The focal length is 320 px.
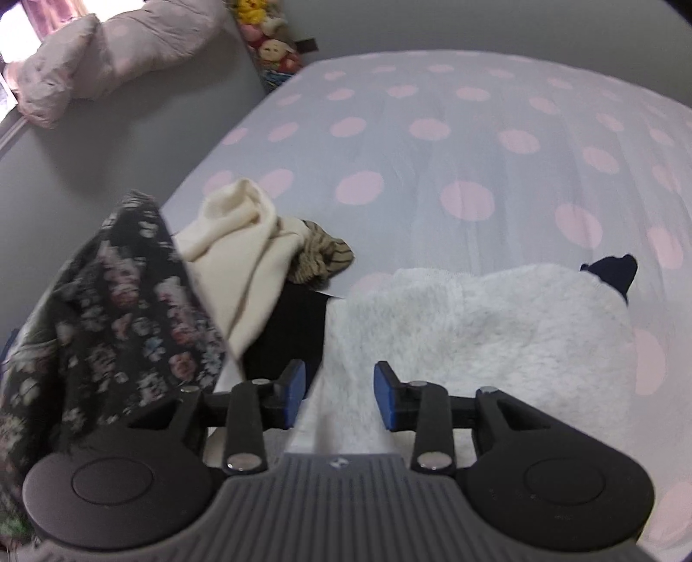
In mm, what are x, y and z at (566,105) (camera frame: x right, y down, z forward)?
(459, -379, 456)

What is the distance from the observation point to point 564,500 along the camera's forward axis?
37mm

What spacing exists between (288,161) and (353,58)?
627mm

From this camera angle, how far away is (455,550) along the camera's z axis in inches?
1.31

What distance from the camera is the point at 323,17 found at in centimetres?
135.1

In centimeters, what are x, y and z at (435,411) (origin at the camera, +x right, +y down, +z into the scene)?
(2.4, 3.2, 7.7)

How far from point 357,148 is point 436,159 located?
0.135 m

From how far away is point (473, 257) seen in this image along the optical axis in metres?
0.323

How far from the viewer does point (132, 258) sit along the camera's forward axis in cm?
19.4

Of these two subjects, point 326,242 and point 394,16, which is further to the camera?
point 394,16

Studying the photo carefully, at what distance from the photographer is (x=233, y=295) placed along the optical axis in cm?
30.1

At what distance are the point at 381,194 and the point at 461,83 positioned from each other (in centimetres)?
42.6

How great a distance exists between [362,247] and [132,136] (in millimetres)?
1329

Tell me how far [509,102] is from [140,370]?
703mm

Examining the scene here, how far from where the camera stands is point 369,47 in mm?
1420

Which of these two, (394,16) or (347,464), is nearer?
(347,464)

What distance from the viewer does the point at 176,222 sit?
0.514 metres

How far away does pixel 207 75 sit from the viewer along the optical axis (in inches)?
52.62

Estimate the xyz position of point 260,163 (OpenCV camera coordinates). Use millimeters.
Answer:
(-153, -232, 546)

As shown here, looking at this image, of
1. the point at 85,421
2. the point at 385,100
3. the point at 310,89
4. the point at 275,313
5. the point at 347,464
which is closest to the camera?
the point at 347,464

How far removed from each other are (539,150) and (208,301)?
50.0 centimetres

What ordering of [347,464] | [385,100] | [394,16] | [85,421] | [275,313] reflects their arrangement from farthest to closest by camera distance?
[394,16]
[385,100]
[275,313]
[85,421]
[347,464]
